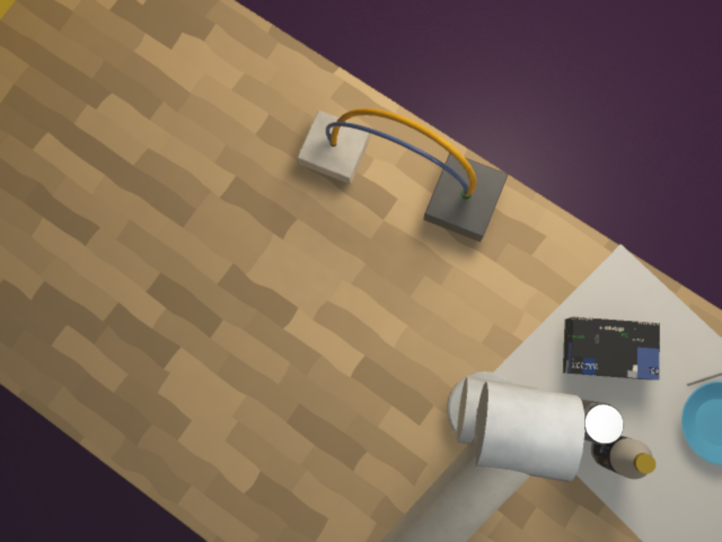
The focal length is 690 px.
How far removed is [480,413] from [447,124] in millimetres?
1412

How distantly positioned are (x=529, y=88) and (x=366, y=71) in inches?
20.14

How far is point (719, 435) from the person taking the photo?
1247 millimetres

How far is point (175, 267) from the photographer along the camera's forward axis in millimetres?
1348

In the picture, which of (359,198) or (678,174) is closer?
(359,198)

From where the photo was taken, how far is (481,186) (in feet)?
4.227

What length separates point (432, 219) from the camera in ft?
4.273

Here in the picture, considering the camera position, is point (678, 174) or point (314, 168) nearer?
point (314, 168)

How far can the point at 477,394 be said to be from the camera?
107.0 centimetres

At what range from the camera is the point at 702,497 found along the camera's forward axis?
1237 millimetres

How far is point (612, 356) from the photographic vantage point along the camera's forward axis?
48.03 inches

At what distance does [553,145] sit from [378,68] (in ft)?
1.946

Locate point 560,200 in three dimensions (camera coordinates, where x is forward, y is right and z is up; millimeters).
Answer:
(2086, 601, 213)

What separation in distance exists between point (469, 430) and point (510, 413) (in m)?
0.258

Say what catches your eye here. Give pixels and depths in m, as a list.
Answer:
- box (612, 348): 1.222 m
- bottle (625, 457): 1.104 m
- jar (601, 422): 1.119 m

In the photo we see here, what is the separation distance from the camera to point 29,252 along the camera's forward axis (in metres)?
1.367

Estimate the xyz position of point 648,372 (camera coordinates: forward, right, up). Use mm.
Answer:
(1213, 504, -177)

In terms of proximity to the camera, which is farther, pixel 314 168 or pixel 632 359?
pixel 314 168
